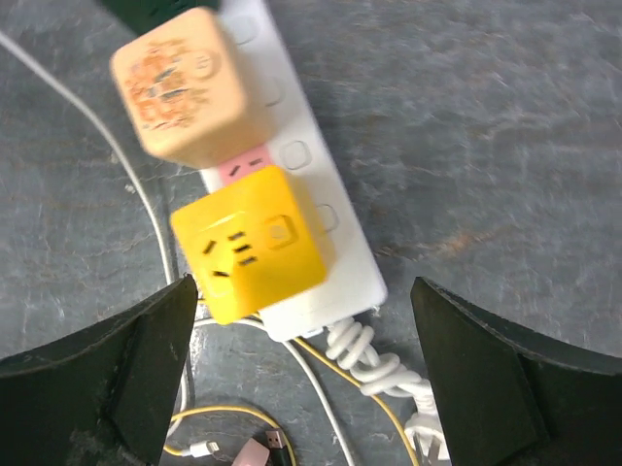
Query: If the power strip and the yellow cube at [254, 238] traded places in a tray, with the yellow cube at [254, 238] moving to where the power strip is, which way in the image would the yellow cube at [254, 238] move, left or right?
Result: right
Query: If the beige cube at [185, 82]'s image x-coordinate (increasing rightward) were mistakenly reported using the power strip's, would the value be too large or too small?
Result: too large
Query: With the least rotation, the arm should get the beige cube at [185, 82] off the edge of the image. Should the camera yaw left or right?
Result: right
